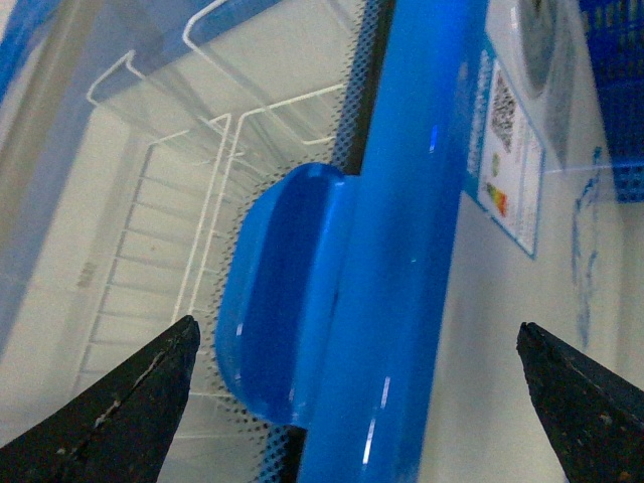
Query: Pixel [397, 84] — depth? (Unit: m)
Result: 0.131 m
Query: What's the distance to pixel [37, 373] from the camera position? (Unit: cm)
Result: 49.1 cm
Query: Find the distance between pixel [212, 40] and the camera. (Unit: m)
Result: 0.335 m
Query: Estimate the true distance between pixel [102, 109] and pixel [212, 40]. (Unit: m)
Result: 0.276 m
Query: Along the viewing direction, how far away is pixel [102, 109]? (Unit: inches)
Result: 20.7 in
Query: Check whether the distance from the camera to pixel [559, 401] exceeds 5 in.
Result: no
